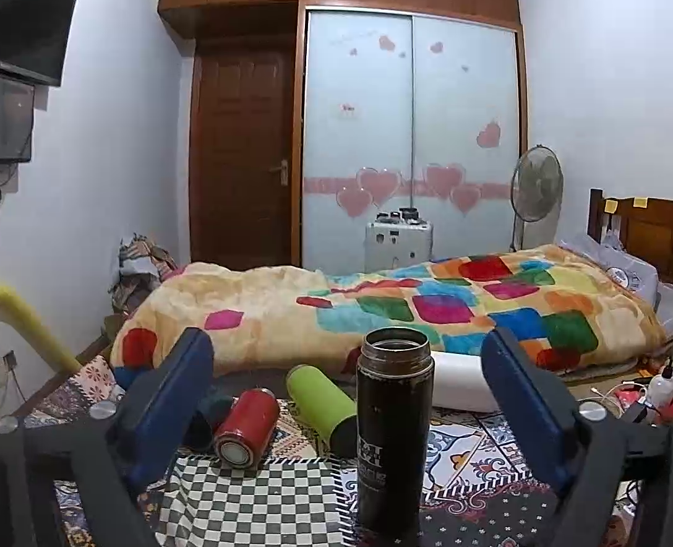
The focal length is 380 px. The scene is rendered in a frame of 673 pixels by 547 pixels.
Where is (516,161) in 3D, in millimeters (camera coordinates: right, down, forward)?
(1227, -741, 2302)

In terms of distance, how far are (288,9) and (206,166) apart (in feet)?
4.545

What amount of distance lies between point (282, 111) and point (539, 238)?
2.099 m

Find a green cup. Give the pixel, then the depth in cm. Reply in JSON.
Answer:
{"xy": [323, 403], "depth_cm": 46.7}

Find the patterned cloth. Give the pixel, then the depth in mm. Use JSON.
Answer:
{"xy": [261, 524], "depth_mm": 323}

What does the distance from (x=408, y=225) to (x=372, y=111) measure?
0.785 meters

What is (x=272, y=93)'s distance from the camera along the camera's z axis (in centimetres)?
270.7

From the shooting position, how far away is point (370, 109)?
222.2 cm

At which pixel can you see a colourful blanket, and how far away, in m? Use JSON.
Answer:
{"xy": [410, 307], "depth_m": 1.020}

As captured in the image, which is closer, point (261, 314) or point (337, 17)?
point (261, 314)

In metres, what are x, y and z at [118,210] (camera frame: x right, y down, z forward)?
(-1.258, -0.330, 1.909)

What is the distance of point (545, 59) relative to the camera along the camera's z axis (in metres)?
1.858

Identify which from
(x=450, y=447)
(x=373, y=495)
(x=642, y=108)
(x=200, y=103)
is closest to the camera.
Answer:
(x=373, y=495)

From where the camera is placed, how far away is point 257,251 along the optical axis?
118.97 inches

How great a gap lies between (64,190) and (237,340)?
126.5 cm

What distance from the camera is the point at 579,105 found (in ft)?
5.316

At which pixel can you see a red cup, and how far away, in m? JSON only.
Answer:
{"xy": [249, 426], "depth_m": 0.421}

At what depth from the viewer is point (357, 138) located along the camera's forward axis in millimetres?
2268

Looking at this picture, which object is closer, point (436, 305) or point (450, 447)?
point (450, 447)

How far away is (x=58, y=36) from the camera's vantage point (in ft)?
3.211

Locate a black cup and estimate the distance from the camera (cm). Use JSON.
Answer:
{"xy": [393, 425], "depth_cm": 28.1}

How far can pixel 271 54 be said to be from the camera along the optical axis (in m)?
2.630
